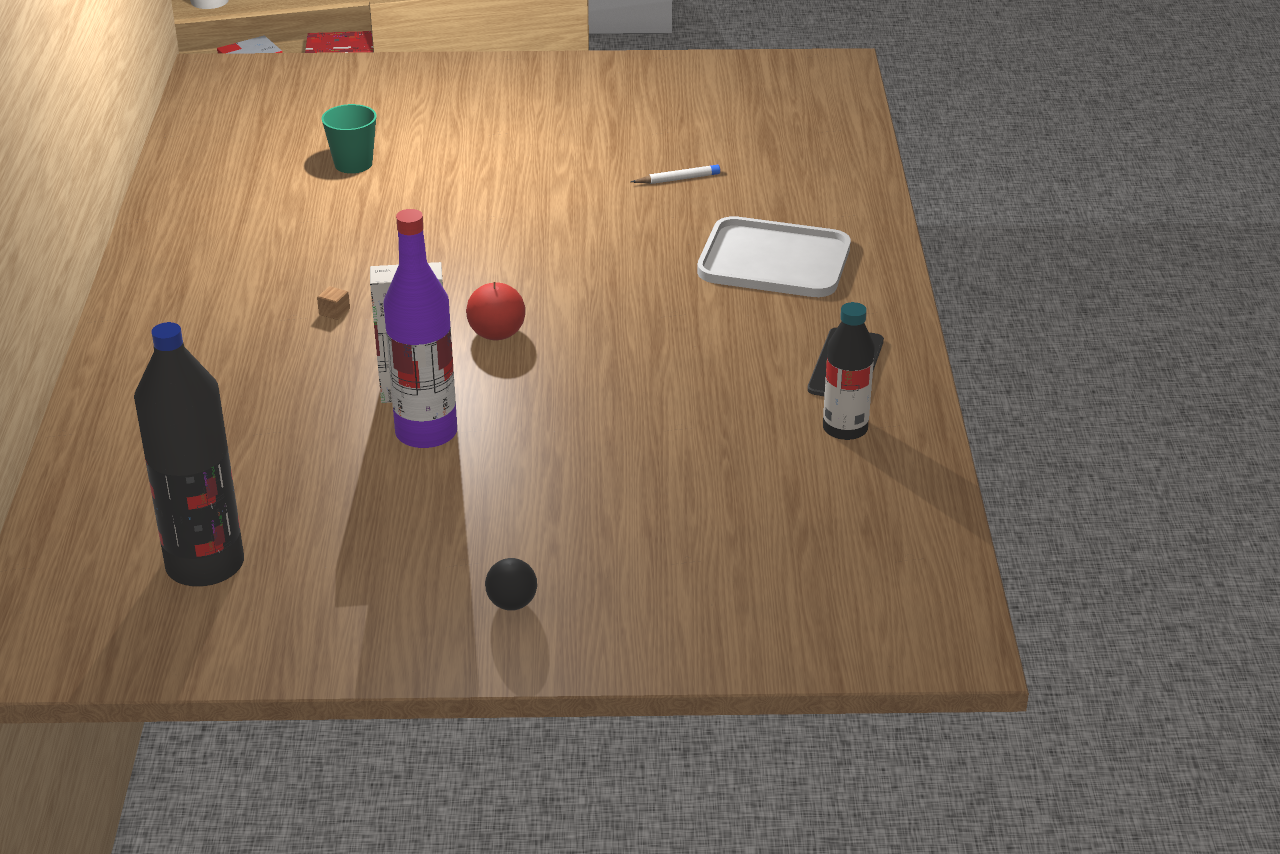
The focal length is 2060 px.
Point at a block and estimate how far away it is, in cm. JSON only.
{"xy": [333, 303], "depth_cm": 268.5}
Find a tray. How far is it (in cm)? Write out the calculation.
Pixel: (774, 256)
Edge pixels: (705, 247), (843, 265)
Span in pixels = √((843 − 705)² + (265 − 247)²) = 139 px
Real span ≈ 19.3 cm
Distance = focal length × real span / span in pixels = 2060 × 19.3 / 139 = 286.0 cm
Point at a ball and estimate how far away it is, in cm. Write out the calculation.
Pixel: (511, 584)
Edge pixels: (511, 558), (511, 610)
Span in pixels = 610 − 558 = 52 px
Real span ≈ 5.6 cm
Distance = focal length × real span / span in pixels = 2060 × 5.6 / 52 = 221.8 cm
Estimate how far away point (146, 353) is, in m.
2.639
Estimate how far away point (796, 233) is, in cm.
286.8
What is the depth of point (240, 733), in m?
3.029
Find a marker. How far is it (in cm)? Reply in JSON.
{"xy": [679, 174], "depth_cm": 298.6}
